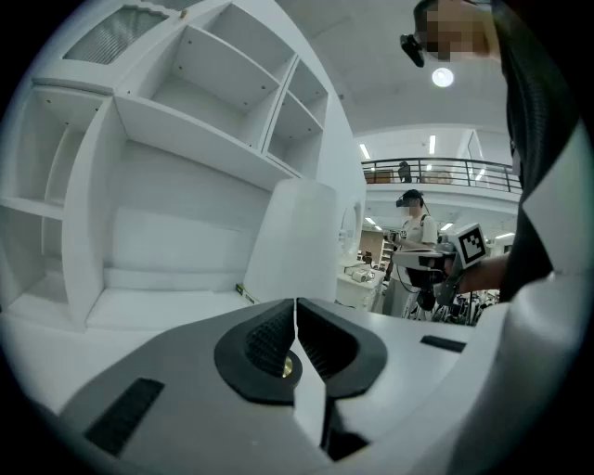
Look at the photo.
Report the depth value at the shade seen at <299, 244>. Roughly is fine.
0.17 meters
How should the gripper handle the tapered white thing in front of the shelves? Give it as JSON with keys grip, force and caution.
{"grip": "pinch the rim or hold the sides evenly", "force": "light", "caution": "it may dent or tip, so move slowly and keep clear of the shelves"}
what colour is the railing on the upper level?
The railing is black.
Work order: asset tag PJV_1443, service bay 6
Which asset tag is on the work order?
The asset tag is PJV_1443.
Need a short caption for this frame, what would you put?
A gripper's view of a white shelving unit and a pale lampshade-like object, with people wearing headsets nearby.
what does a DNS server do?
It translates domain names into IP addresses so computers can find each other on a network.
